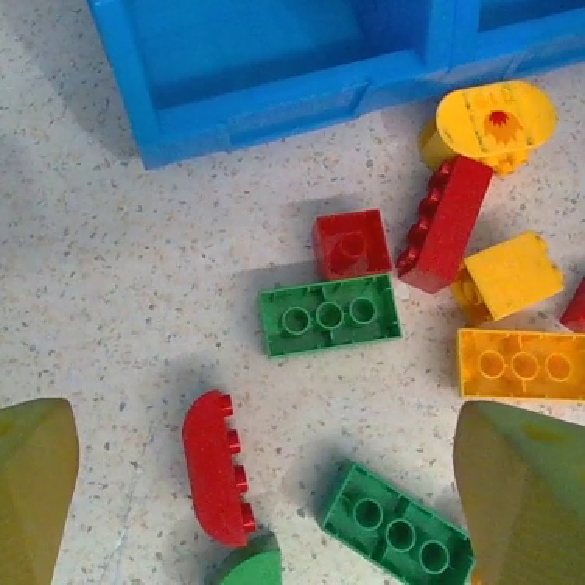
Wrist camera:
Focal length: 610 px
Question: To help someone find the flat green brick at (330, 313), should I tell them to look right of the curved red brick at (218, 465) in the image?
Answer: Yes

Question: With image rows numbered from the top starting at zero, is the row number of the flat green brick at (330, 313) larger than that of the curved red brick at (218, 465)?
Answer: No

